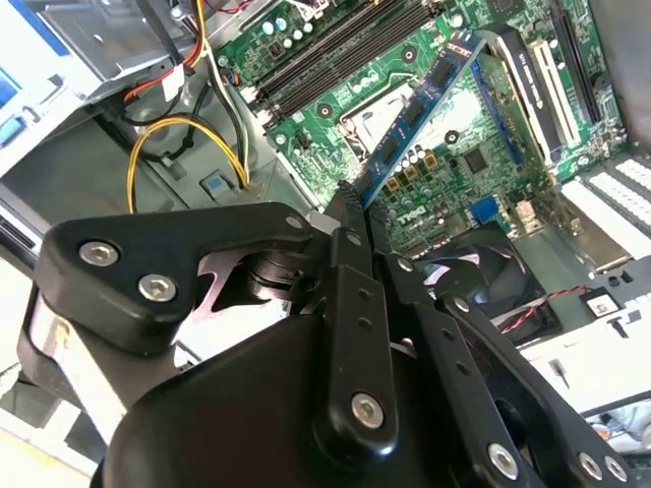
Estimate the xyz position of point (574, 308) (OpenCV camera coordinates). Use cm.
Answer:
(15.2, 4.0, 24.2)

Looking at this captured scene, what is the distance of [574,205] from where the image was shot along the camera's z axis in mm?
321

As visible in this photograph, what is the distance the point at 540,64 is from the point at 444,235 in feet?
0.518

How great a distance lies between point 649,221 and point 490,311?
130 mm

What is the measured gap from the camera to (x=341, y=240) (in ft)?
0.388

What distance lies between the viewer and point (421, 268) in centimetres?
32.8

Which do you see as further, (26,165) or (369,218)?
(26,165)

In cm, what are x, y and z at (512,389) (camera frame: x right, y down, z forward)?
(4.5, 3.5, 9.6)

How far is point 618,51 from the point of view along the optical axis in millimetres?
281

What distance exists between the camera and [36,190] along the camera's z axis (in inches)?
9.16

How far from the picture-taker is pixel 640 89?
283mm

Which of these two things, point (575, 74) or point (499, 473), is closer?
point (499, 473)

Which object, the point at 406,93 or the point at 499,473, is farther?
the point at 406,93

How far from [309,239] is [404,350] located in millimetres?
40

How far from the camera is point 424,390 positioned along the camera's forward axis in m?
0.081

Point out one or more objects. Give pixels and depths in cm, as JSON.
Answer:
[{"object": "ram", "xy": [422, 107], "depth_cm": 15.1}]

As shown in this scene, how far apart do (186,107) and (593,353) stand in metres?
0.346

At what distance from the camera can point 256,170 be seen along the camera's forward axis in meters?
0.354
